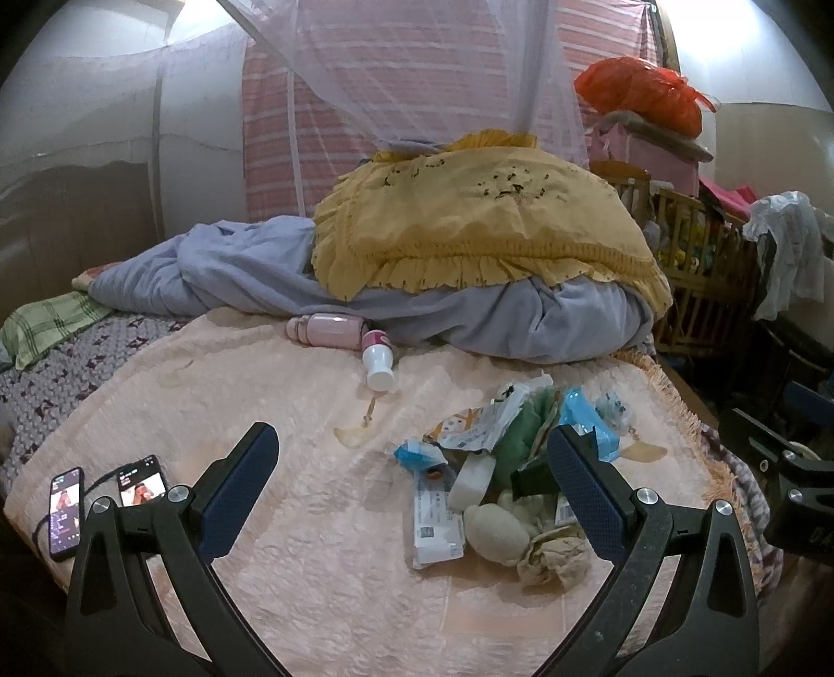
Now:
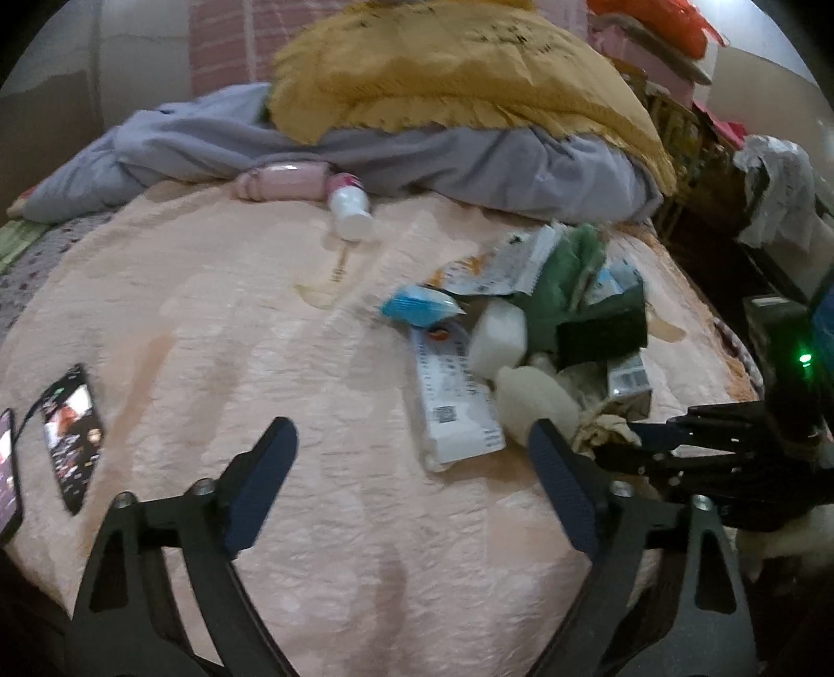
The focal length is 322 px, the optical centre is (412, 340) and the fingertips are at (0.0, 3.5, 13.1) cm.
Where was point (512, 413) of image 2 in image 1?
[474, 536]
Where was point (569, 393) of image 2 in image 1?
[524, 522]
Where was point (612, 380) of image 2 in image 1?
[558, 510]
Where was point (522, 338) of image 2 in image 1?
[486, 484]
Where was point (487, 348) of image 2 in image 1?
[459, 492]
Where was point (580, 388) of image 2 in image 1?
[537, 516]
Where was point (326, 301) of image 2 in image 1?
[355, 443]
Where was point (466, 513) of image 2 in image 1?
[433, 598]
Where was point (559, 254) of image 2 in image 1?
[523, 414]
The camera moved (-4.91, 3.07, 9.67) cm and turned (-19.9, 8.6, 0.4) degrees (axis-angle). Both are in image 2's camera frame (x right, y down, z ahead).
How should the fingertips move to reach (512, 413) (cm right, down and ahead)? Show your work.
Same point in image 1: (474, 536)
Lens distortion: large, but it mostly cancels out here
With the camera's turn undone = (474, 536) rotated by (19.9, -8.6, -0.4) degrees = (421, 403)
Shift in x = 421 - 512 = -91 px
Pixels from centre = 421 - 412 = 9 px
Depth = (focal length * move right - pixels from centre * move ahead) / shift = (322 * (-4.91) - 9 * 9.67) / (-91) = (-1581.02 - 87.03) / (-91) = -1668.05 / (-91) = 18.3 cm
Right of the camera: about 6.0 cm
Down from the camera: about 4.4 cm
From the fingertips = (right, down, depth) - fingertips = (6.0, 4.4, 18.3) - (0.0, 3.5, 13.1) = (6.0, 0.9, 5.2) cm
Between the fingers? no
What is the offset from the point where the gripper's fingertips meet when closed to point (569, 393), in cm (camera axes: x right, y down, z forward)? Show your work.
Same point in image 1: (524, 522)
Lens distortion: large, but it mostly cancels out here
With the camera's turn undone = (524, 522) rotated by (19.9, -8.6, -0.4) degrees = (463, 390)
Shift in x = 463 - 569 = -106 px
Pixels from centre = 463 - 412 = 51 px
Depth = (focal length * move right - pixels from centre * move ahead) / shift = (322 * (-4.91) - 51 * 9.67) / (-106) = (-1581.02 - 493.17) / (-106) = -2074.19 / (-106) = 19.6 cm
Right of the camera: about 10.6 cm
Down from the camera: about 3.5 cm
From the fingertips = (right, down, depth) - fingertips = (10.6, 3.5, 19.6) - (0.0, 3.5, 13.1) = (10.6, 0.0, 6.5) cm
Between the fingers? no
